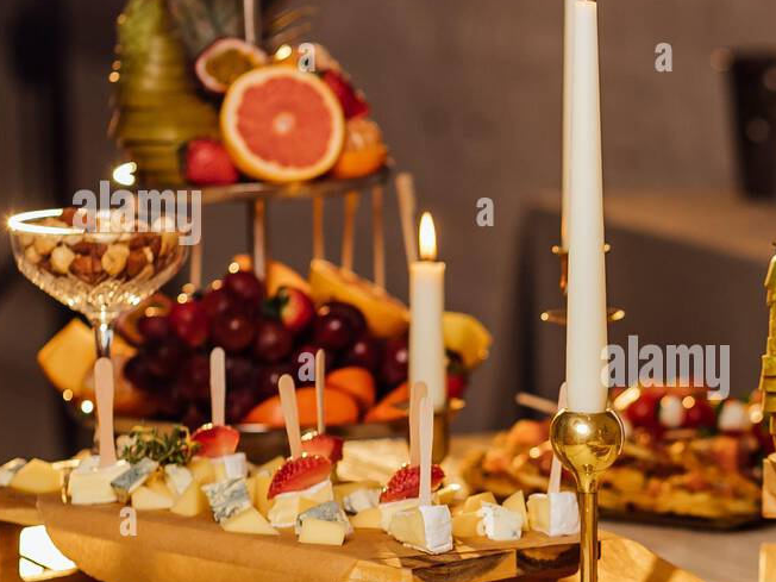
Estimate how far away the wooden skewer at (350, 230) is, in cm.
214.9
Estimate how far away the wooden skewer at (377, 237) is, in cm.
208.6
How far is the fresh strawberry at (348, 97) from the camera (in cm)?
204.3
